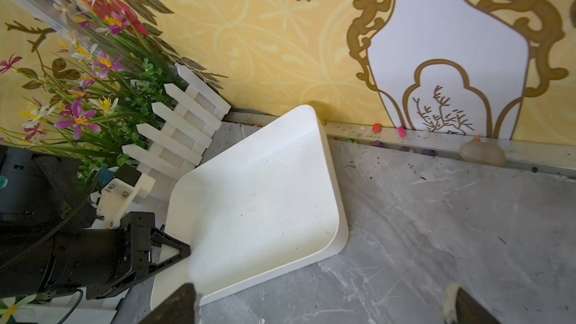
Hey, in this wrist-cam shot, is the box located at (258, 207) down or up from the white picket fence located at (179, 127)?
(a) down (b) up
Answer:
(a)
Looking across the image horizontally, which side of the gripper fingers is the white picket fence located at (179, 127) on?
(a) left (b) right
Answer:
(a)
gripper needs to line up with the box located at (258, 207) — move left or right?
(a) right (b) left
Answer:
(b)
